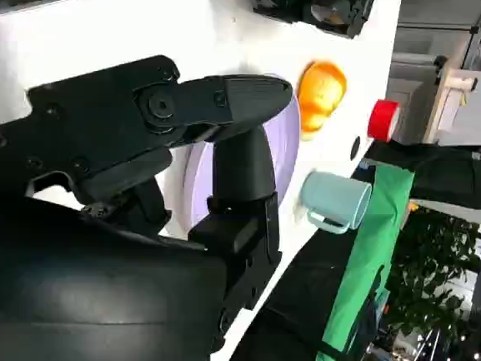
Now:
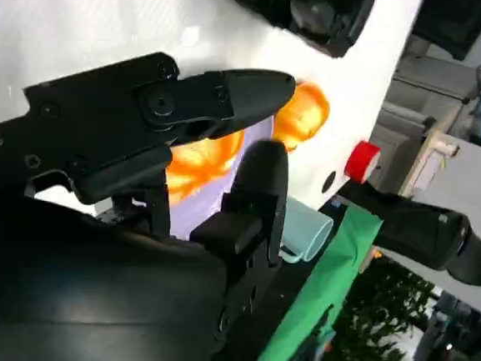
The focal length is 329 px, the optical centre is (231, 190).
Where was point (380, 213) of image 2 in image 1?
[409, 165]
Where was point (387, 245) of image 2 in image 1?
[422, 195]
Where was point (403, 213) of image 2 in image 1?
[433, 160]
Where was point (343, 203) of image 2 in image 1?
[371, 164]
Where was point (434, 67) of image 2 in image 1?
[433, 2]
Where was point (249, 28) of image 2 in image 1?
[262, 27]
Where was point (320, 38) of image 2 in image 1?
[339, 28]
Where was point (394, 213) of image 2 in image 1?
[424, 162]
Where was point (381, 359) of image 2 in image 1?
[440, 309]
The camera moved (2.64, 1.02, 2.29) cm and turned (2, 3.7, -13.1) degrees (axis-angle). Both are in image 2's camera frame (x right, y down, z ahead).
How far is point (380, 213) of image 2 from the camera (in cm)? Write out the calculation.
Match in image 1: (409, 165)
Lens distortion: small
Corrected for the turn = (409, 165) rotated by (-2, -3.7, 13.1) degrees = (382, 214)
Shift in x = 382 − 380 = 2 px, too small to triangulate
Depth ≈ 145.0 cm
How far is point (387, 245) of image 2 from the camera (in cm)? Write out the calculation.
Match in image 1: (422, 195)
Lens distortion: small
Corrected for the turn = (422, 195) rotated by (-2, -3.7, 13.1) degrees = (388, 246)
Shift in x = 388 − 387 = 1 px, too small to triangulate
Depth ≈ 144.8 cm
